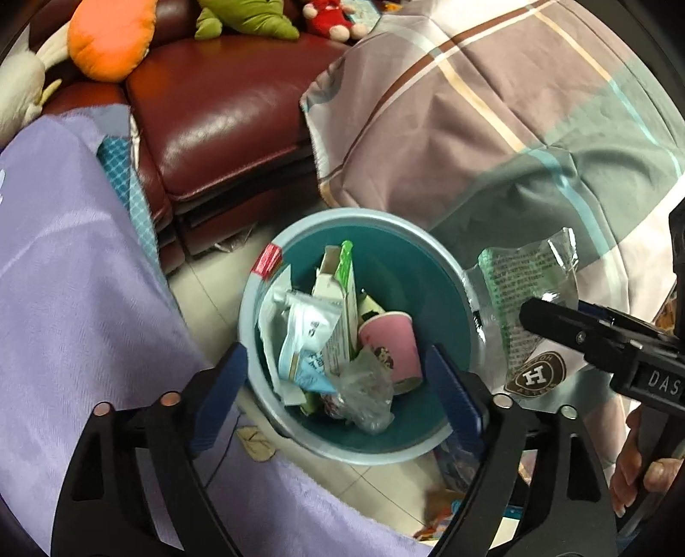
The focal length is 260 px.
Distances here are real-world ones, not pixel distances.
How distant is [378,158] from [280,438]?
575 millimetres

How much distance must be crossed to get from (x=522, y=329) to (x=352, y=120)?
280 millimetres

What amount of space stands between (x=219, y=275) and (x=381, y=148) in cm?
52.5

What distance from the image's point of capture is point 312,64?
387 millimetres

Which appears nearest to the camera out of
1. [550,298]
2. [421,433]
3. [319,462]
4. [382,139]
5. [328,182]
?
[550,298]

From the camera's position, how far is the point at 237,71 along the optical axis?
33.4 cm

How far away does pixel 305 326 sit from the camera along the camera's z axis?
243mm

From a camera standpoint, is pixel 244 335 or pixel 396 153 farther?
pixel 396 153

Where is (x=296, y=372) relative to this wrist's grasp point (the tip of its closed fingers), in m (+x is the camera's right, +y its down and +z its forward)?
(-0.036, 0.055, 0.109)

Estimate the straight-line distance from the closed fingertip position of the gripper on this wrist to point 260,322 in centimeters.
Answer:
11.4

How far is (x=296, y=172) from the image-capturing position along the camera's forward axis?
48.5 cm

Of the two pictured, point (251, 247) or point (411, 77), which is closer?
point (411, 77)

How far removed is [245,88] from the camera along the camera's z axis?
32.3 cm

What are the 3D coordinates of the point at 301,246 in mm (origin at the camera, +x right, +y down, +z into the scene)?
(-31, -31, 245)

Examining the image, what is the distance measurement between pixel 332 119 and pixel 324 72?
11.6cm

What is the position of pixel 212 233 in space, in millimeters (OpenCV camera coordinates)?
(-242, -90, 476)

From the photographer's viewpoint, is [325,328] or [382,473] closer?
[325,328]

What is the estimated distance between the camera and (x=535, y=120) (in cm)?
17.9

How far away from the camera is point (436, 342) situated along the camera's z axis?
30.2cm

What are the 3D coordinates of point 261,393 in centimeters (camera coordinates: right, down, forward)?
(-5.0, 7.8, 16.2)

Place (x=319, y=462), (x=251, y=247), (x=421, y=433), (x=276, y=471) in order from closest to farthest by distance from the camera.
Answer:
(x=276, y=471) < (x=421, y=433) < (x=319, y=462) < (x=251, y=247)

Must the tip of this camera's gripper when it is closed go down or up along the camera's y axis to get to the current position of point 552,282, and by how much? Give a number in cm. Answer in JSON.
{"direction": "up", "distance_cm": 3.2}

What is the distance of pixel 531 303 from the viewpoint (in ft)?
0.356

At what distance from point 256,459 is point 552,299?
208 mm

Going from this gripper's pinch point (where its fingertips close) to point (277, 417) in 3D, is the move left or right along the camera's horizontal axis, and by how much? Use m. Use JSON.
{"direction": "left", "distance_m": 0.039}

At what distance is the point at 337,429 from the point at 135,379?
20.2 centimetres

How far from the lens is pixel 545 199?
0.602ft
